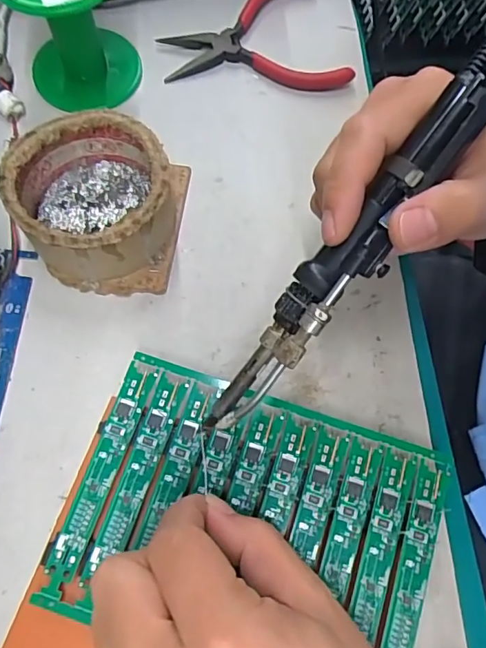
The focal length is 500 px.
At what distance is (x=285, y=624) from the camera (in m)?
0.152

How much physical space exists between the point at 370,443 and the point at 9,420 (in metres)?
0.183

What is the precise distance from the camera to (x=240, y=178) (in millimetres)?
315

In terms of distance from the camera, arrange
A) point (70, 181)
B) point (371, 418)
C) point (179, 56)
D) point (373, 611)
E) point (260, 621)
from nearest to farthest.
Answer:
point (260, 621) → point (373, 611) → point (371, 418) → point (70, 181) → point (179, 56)

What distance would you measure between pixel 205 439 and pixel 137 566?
0.079 m

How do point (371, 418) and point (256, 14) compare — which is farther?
point (256, 14)

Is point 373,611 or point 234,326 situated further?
point 234,326

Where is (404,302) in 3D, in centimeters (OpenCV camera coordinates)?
(9.0, -1.2, 27.7)

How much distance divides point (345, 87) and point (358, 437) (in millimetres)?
235

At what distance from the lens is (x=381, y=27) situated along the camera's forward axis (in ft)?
2.188

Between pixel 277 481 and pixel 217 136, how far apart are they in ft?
0.717

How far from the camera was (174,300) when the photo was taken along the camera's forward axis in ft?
0.937

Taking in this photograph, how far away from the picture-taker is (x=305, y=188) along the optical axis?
1.018 feet

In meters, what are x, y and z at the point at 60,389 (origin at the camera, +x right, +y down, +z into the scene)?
(-0.096, 0.035, 0.265)

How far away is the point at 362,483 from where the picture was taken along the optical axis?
0.777 feet

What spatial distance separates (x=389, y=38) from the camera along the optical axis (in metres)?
0.670

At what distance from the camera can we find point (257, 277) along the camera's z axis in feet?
0.951

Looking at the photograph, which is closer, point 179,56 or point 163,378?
point 163,378

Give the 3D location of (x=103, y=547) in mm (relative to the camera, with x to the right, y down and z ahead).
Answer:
(-63, 102, 228)

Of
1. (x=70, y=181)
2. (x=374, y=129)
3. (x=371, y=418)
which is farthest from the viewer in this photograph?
(x=70, y=181)

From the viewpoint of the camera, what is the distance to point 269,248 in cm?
29.8

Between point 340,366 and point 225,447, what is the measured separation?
0.079 meters

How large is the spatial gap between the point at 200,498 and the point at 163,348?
9.3 centimetres
